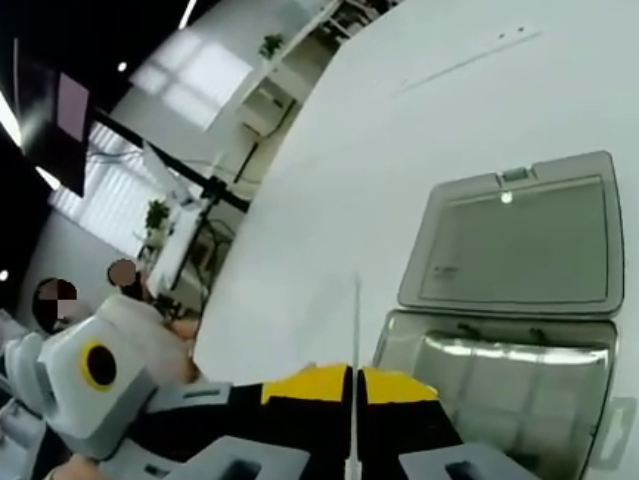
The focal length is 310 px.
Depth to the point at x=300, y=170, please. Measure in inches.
26.0 in
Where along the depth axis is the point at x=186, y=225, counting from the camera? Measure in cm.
93.7 cm
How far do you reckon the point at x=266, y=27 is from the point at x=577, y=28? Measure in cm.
583.8 cm
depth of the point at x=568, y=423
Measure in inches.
4.6 in
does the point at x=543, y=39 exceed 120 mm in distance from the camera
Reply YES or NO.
YES
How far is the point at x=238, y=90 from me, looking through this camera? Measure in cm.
461.9 cm
